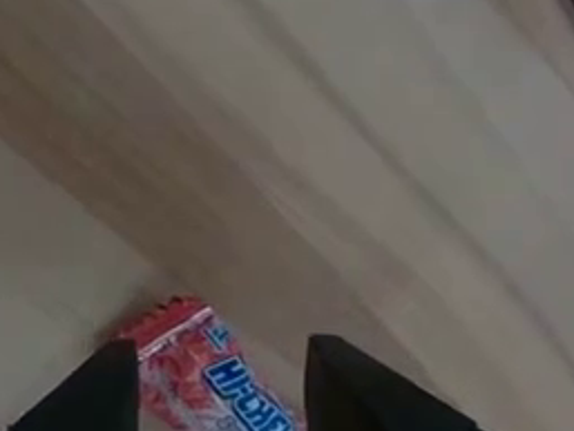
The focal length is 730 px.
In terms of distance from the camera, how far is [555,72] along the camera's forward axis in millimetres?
171

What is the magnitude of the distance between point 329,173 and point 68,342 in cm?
6.3

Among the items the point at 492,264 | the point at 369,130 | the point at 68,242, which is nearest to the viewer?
the point at 68,242

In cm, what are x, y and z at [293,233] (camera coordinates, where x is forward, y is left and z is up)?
(15.3, -0.1, -0.4)

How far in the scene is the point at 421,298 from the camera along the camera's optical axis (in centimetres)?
17.0

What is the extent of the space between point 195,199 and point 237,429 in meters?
0.05

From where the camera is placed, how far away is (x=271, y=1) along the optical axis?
0.14 m

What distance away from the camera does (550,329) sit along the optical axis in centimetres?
18.7

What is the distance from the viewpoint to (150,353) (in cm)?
13.7

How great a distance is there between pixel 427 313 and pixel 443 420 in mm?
92

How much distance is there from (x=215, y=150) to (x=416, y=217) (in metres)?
0.05

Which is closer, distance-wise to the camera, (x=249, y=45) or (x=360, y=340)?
(x=249, y=45)

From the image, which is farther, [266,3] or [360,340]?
[360,340]

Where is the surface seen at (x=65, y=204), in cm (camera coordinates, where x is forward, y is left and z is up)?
(13.2, 4.1, 0.2)

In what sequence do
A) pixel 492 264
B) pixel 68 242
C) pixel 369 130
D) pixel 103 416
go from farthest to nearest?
pixel 492 264 → pixel 369 130 → pixel 68 242 → pixel 103 416

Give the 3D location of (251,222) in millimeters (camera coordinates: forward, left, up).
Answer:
(148, 8, -1)

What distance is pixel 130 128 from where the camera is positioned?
0.13 m

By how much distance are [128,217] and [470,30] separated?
8.0 centimetres

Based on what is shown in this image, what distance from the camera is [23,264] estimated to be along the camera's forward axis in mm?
131

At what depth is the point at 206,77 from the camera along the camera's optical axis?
5.44 inches

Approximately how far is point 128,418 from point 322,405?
0.97 inches

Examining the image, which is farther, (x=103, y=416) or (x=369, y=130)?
(x=369, y=130)

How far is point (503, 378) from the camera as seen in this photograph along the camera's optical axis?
18.4 cm
